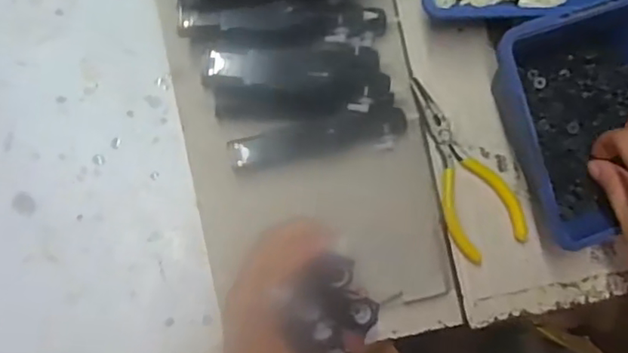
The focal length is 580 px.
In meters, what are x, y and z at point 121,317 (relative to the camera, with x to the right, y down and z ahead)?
(-0.127, 0.093, 0.375)

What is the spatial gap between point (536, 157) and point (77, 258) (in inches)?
11.89

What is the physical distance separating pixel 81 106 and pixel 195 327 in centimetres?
17.1

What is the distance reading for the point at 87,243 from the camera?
38.1 centimetres

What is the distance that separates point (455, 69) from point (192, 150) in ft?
0.632

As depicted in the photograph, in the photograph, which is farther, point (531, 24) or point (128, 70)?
point (128, 70)

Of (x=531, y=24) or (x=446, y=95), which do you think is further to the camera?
(x=446, y=95)

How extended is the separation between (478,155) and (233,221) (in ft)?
0.576

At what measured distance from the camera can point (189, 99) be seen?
0.397m

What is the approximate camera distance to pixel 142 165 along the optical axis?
393 millimetres

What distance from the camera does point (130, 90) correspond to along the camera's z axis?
0.398m

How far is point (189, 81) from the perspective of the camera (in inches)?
15.63

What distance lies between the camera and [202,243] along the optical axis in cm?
39.1

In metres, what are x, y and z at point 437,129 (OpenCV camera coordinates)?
(0.083, -0.033, 0.399)

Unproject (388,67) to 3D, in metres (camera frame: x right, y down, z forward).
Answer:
(0.052, -0.077, 0.411)

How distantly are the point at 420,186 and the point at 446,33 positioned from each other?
11.0 centimetres

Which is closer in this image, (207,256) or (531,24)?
(531,24)

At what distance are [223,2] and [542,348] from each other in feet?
3.283

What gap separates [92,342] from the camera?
1.213 ft

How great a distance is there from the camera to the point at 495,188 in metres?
0.406

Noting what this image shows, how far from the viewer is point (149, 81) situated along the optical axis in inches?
15.70
